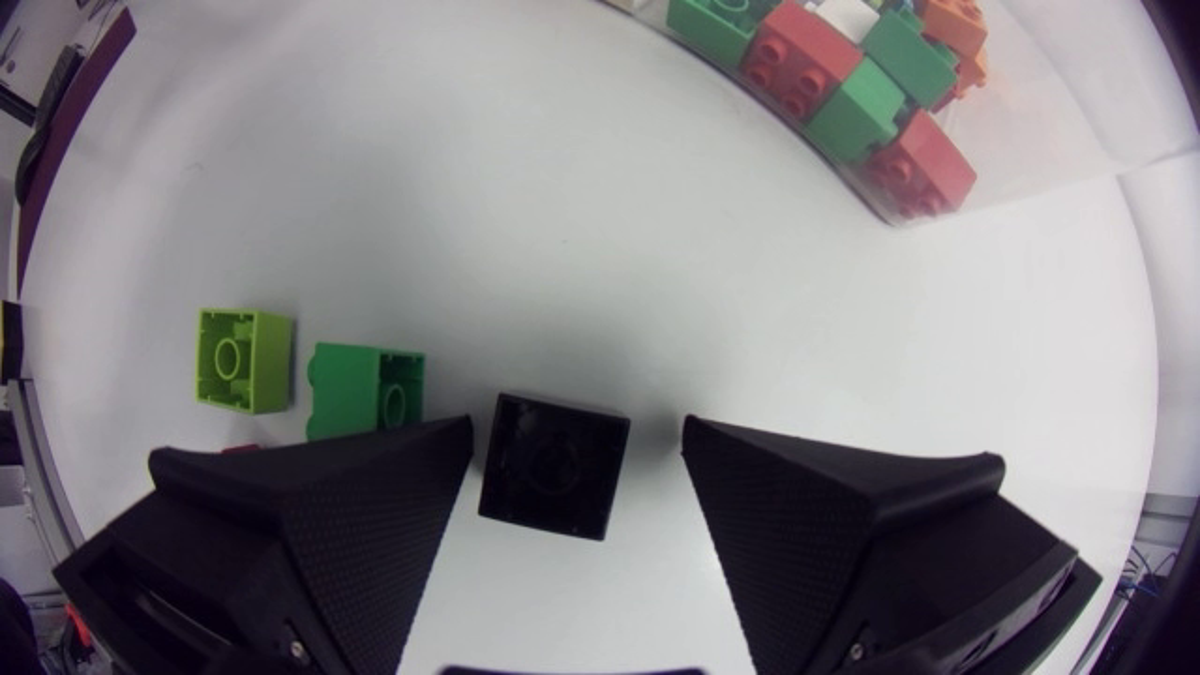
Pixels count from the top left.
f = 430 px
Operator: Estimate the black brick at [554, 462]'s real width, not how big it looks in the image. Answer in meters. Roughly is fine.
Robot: I'd estimate 0.03 m.
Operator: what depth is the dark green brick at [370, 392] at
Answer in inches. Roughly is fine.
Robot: The dark green brick at [370, 392] sits about 4 in away.
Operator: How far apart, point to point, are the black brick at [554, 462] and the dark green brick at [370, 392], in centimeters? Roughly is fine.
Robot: roughly 5 cm
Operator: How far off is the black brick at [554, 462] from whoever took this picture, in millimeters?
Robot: Roughly 97 mm.
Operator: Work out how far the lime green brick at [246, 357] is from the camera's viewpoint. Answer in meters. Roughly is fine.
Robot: The camera is 0.10 m from the lime green brick at [246, 357].
